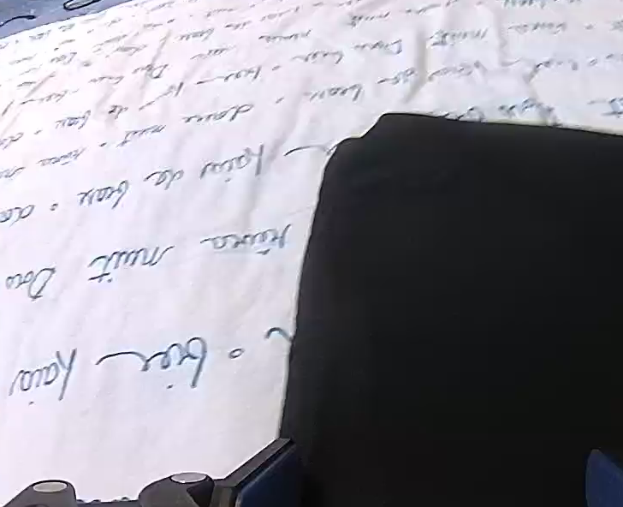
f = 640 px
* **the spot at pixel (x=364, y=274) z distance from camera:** 213 mm.
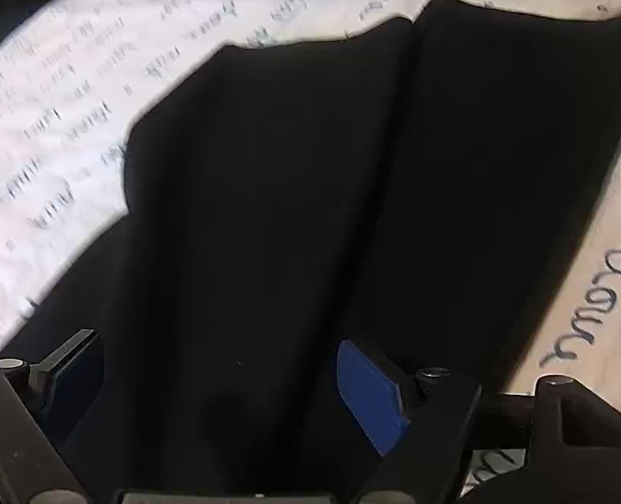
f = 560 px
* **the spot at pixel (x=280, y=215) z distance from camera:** 203 mm.
